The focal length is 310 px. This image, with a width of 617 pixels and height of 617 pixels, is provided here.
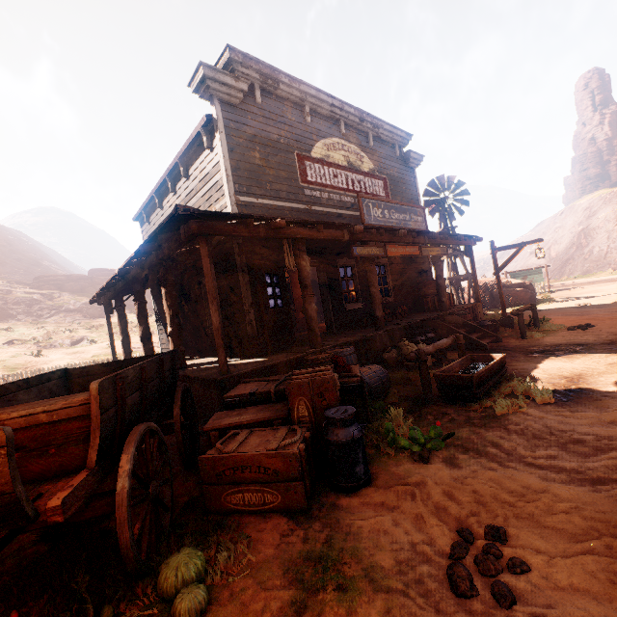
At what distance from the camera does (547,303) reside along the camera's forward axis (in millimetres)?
17500

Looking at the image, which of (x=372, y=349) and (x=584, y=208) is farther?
(x=584, y=208)

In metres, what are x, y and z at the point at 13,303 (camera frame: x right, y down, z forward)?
(-35.08, -0.63, 36.75)

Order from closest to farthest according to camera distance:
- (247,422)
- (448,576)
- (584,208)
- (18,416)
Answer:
(448,576), (18,416), (247,422), (584,208)

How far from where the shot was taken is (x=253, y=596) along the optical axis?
7.04ft

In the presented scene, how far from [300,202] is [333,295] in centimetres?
305

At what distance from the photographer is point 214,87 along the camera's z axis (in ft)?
25.3

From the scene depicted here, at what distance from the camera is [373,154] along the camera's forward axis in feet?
40.6

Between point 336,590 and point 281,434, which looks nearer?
point 336,590

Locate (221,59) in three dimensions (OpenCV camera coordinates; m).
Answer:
(-2.34, -6.67, 8.26)

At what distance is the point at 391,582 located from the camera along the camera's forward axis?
205cm

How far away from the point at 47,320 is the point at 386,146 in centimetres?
4110

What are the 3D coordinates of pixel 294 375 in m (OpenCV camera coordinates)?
(-0.19, 0.89, 4.11)

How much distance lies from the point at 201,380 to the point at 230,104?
7177 millimetres

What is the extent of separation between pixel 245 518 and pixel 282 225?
15.2 feet

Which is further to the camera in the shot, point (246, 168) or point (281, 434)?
point (246, 168)

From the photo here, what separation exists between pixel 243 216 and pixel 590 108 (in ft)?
319

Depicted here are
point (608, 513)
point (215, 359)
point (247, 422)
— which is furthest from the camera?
point (215, 359)

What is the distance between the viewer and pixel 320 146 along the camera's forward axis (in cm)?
1035

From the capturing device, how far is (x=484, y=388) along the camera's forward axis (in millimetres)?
4895

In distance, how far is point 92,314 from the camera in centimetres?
3922

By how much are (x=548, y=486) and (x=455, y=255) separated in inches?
720

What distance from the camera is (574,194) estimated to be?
70625 millimetres
